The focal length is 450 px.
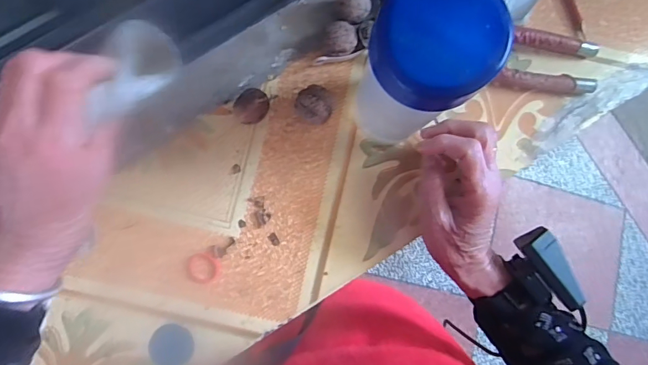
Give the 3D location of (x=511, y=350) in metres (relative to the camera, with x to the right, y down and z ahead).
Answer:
(0.175, 0.156, 0.416)

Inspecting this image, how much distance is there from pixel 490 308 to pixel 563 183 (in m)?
1.418

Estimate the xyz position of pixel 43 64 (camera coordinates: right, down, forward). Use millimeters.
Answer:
(-155, -65, 246)

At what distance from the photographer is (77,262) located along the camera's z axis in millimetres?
407

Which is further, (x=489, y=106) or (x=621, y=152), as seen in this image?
(x=621, y=152)

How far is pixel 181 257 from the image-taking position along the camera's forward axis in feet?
1.342

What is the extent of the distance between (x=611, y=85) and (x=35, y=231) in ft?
1.685

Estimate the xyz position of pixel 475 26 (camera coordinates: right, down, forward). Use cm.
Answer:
(8.5, -8.8, 25.1)

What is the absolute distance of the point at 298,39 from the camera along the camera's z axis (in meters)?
0.437

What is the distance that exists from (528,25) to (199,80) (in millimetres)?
329

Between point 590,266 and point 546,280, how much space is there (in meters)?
1.459

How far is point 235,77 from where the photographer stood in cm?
43.2

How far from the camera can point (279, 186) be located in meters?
0.425

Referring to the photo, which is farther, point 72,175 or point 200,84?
point 200,84

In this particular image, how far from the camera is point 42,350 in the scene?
39.8cm

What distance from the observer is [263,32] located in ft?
1.427

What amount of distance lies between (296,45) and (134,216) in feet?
0.731

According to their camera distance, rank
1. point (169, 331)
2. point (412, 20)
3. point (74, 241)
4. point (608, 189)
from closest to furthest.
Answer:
point (412, 20) → point (74, 241) → point (169, 331) → point (608, 189)

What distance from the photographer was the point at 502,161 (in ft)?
1.448

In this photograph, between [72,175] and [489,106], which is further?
[489,106]

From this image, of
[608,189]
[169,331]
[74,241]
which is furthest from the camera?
[608,189]

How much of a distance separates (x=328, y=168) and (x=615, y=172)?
1.644 metres

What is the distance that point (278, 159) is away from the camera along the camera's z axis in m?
0.426
